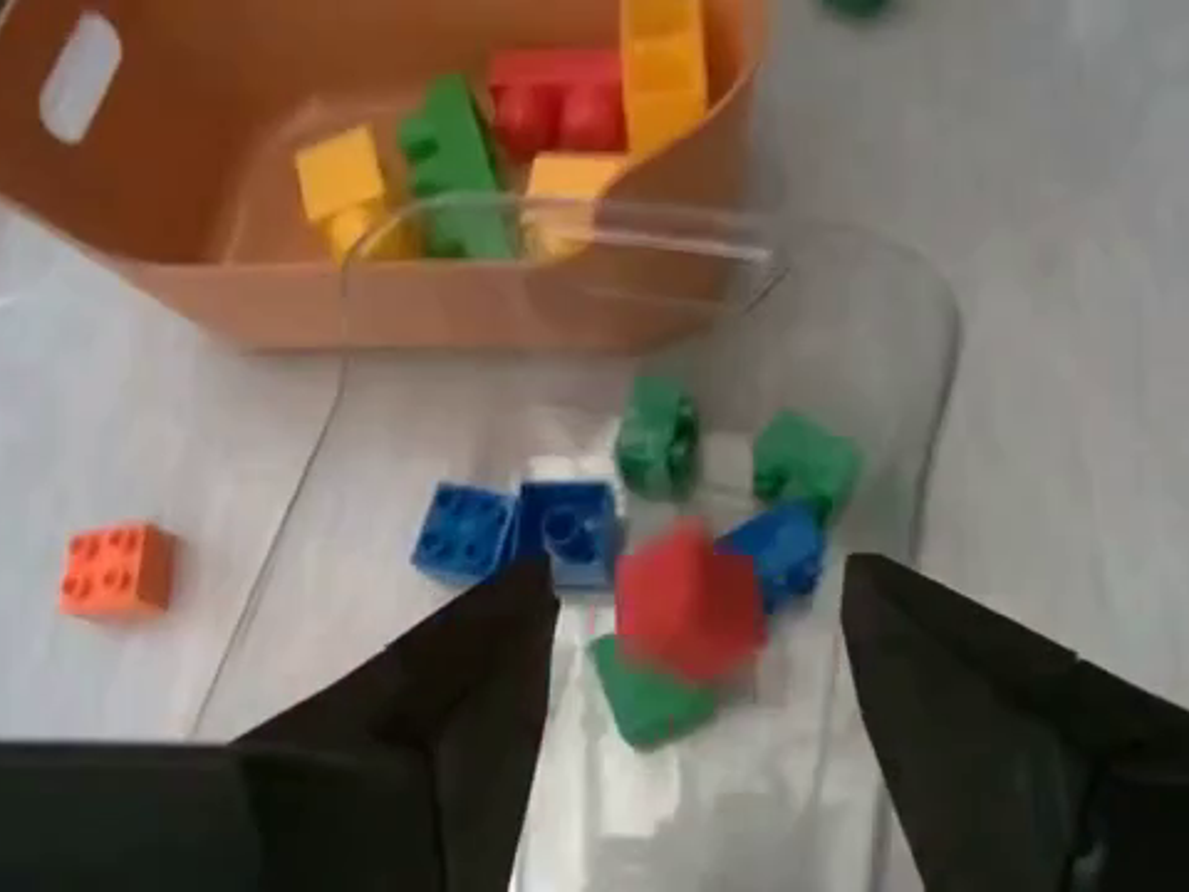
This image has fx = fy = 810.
To slide the red block at <689, 615> horizontally in the image until it touches the orange brick at <117, 556>, which way does the red block at <689, 615> move, right or left? left
Trimming one side off the image so that the part of the orange bin at <251, 75> is cut out, which side goes, the right or left? left
Suppose the small green block at <662, 707> got nudged directly away from the orange brick at <117, 556>. Would it move to the right or left in the image? right
